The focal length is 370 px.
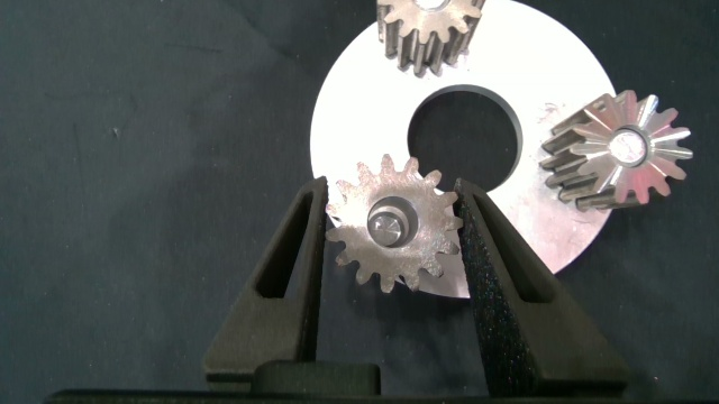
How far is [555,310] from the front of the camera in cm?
7.5

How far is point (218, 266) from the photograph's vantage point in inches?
6.85

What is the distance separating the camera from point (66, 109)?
0.608ft

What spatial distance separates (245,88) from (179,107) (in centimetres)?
3.5

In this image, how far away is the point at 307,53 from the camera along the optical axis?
7.23 inches

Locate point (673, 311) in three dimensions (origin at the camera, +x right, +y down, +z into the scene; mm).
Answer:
(143, 50, 164)

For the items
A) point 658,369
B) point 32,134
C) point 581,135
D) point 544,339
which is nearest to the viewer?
point 544,339

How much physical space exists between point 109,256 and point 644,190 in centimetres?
23.3

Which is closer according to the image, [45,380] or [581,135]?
[581,135]

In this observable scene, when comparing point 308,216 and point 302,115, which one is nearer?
point 308,216

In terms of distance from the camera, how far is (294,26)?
18.5 cm

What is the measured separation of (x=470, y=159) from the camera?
175mm

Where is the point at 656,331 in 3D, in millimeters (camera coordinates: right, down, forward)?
(135, 59, 163)

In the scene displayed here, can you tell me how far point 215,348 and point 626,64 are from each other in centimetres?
21.1

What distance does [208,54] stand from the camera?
18.6cm

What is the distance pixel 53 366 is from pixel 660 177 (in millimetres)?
274

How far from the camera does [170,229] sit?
17.7cm

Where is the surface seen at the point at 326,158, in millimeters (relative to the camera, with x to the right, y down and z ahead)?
(-15, -20, 172)

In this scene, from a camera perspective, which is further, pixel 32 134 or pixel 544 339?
pixel 32 134

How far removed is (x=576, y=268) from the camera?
0.168 metres

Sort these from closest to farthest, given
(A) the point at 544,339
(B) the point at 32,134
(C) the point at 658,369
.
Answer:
(A) the point at 544,339, (C) the point at 658,369, (B) the point at 32,134

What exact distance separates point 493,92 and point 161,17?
174mm
